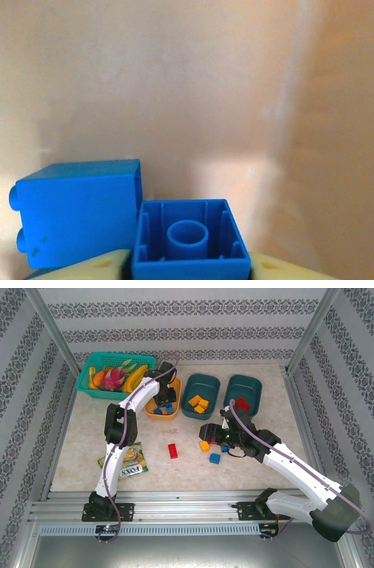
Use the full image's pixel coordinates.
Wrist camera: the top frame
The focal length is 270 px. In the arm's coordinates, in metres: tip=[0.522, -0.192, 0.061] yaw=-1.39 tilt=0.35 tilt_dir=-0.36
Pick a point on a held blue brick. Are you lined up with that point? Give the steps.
Held blue brick: pixel (191, 263)
Going straight down, the gripper lands at: (187, 264)
Gap right in the image ~ -0.003 m
Gap up in the image ~ 0.011 m
Image right, in the arm's axes = (cos(yaw), sin(yaw)) = (cos(-1.39), sin(-1.39)) = (0.180, -0.984)
Image up, in the arm's axes = (-sin(yaw), cos(yaw)) = (0.984, 0.180)
Move = gap right * image right + gap up * image up = -0.003 * (0.180, -0.984) + 0.011 * (0.984, 0.180) = (0.010, 0.005) m
Target = tip + move = (0.522, -0.192) + (0.010, 0.005) = (0.532, -0.187) m
Distance to move = sqrt(0.010**2 + 0.005**2) = 0.011 m
Lined up (within 0.02 m)? 0.011 < 0.02, so yes
